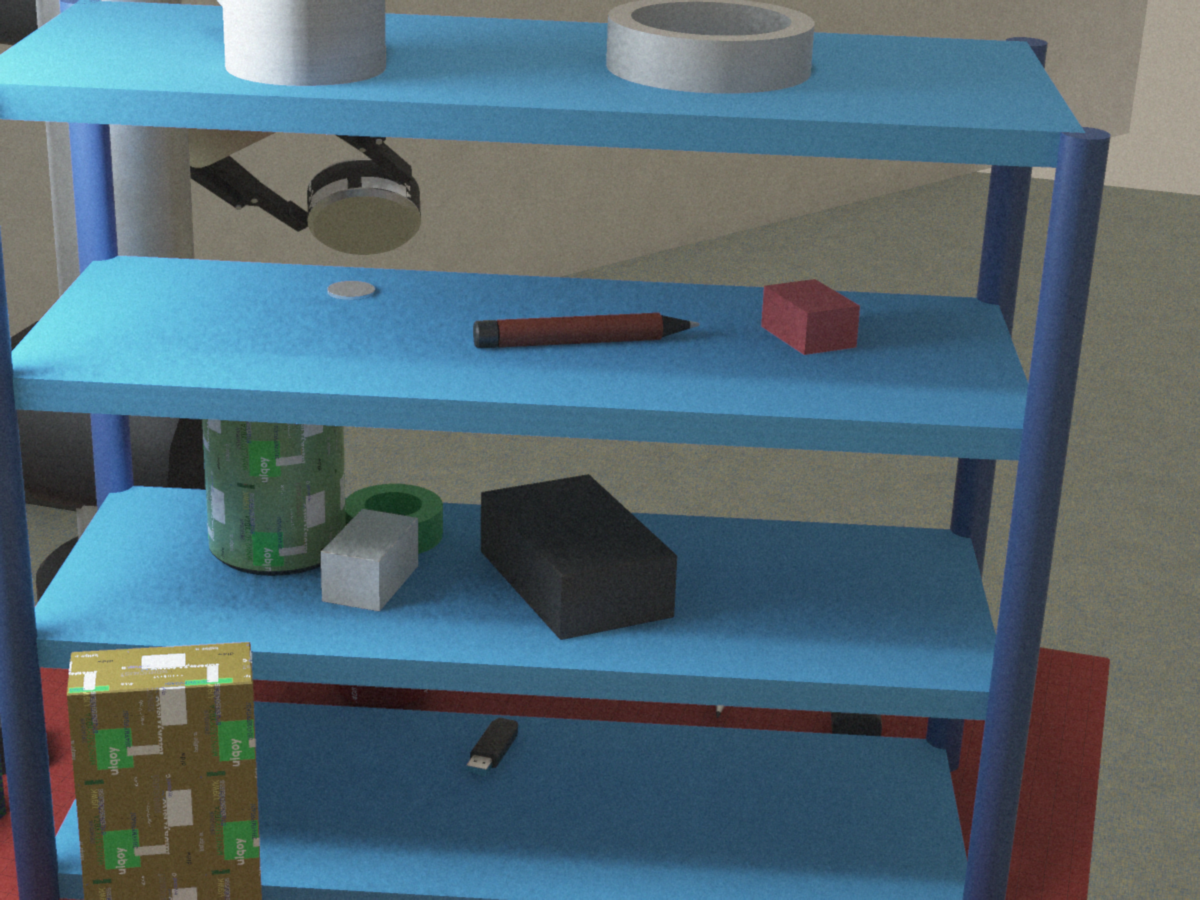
**Question:** Which object has the greater depth, the can @ (362, 208) or point (940, 821)?
**Answer:** The can @ (362, 208).

**Question:** The block @ (369, 559) — depth?
**Answer:** 103.3 centimetres.

**Question:** For the log: distance between the box @ (577, 556) and point (559, 828)?
**Answer:** 17.8 centimetres.

